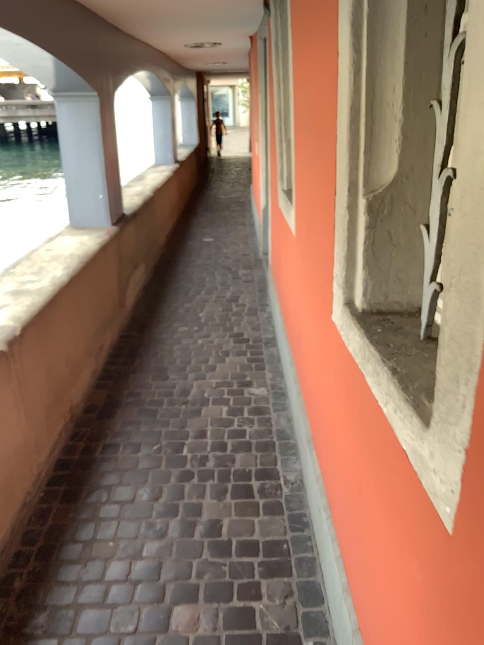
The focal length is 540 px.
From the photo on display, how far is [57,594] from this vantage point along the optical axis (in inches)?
69.1

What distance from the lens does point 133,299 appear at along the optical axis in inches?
166

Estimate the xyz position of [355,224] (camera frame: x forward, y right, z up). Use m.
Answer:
(1.30, 0.27, 0.22)

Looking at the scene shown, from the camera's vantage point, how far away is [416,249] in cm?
129

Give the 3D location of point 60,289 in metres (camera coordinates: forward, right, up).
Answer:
(2.62, -0.87, 0.12)

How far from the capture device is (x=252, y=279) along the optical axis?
15.2 ft

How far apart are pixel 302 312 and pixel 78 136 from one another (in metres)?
2.43

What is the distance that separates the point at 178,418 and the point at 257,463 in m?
0.53

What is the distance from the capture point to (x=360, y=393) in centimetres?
122

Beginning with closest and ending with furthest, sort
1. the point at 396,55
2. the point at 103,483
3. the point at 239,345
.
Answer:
the point at 396,55 → the point at 103,483 → the point at 239,345

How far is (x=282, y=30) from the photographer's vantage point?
2.54 metres

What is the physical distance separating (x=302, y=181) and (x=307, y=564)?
1250 mm

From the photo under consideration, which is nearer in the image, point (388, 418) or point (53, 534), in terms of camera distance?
point (388, 418)

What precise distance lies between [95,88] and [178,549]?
2.82 meters

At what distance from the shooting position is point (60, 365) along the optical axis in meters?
2.57

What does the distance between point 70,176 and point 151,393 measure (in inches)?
69.0

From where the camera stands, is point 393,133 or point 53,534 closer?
point 393,133

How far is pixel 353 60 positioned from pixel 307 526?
1.51 m

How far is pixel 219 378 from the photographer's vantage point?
3045 millimetres

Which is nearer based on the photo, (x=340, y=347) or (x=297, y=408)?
(x=340, y=347)

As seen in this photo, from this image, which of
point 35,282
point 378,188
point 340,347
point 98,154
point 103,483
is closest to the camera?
point 378,188

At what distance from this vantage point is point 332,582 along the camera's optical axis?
1.57 m

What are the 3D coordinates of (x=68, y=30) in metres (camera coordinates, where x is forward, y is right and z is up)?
(2.86, -0.91, 1.50)
